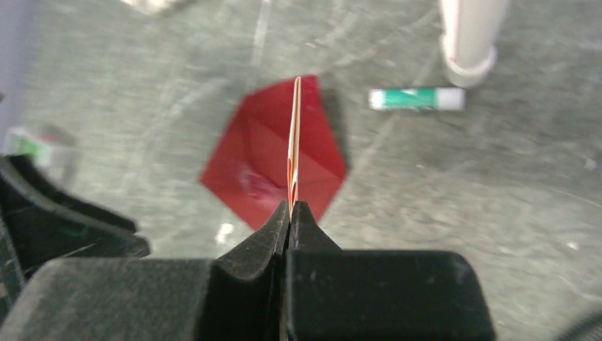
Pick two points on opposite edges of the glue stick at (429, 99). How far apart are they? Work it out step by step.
Actual span ≈ 8.4 cm
Edges: (369, 99), (464, 99)
Span in pixels = 464 − 369 = 95 px
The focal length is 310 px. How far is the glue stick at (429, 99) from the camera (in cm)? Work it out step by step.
Depth = focal length × actual span ÷ span in pixels = 310 × 8.4 ÷ 95 = 27.4 cm
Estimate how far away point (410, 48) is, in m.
0.305
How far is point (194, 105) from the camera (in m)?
0.410
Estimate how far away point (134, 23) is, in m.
0.460
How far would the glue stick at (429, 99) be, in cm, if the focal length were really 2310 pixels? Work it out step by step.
Depth = focal length × actual span ÷ span in pixels = 2310 × 8.4 ÷ 95 = 204.3 cm
